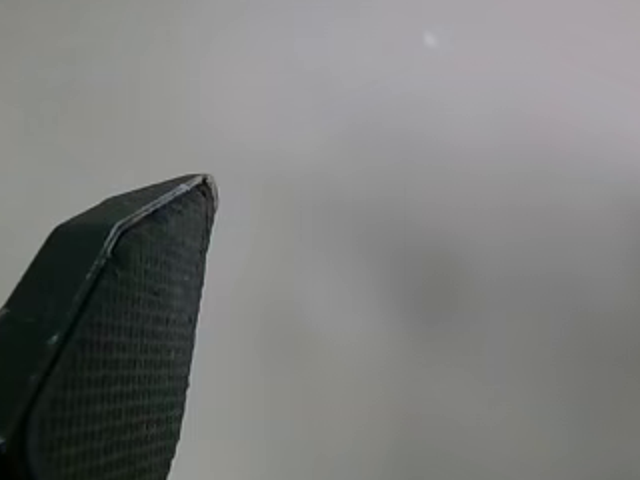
**Question:** For this image, determine the depth of the point at (x=177, y=379). (in millimetres) Just the number.
**Answer:** 90

**Question:** Between the point at (x=63, y=327) and the point at (x=177, y=379), how far is it, in millimetres? Just the number.
**Answer:** 25

**Question:** which is nearer, the point at (x=375, y=347) or the point at (x=63, y=327)
**Answer:** point at (x=63, y=327)

**Question:** Is the point at (x=535, y=291) further back in the scene than the point at (x=171, y=325)? (yes/no)
**Answer:** yes

**Question:** Calculate the distance from the point at (x=171, y=325) to the point at (x=429, y=449). (in millimetres) Just the number.
**Answer:** 93

